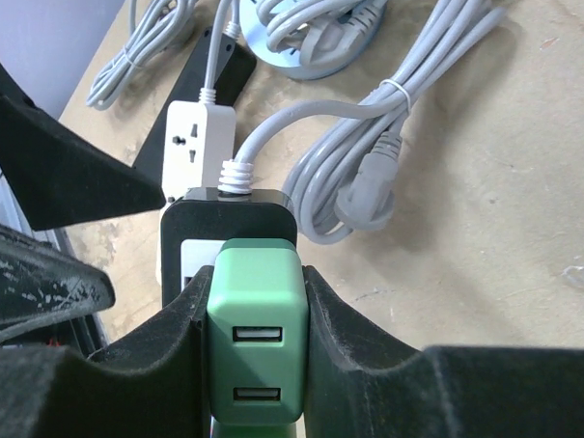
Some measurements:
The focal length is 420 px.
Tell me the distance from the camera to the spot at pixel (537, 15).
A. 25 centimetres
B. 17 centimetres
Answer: A
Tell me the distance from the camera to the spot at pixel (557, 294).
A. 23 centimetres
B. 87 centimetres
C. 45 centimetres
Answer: A
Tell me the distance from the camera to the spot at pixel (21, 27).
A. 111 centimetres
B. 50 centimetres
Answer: B
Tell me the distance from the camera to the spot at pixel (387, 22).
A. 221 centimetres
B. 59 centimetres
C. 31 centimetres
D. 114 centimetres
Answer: C
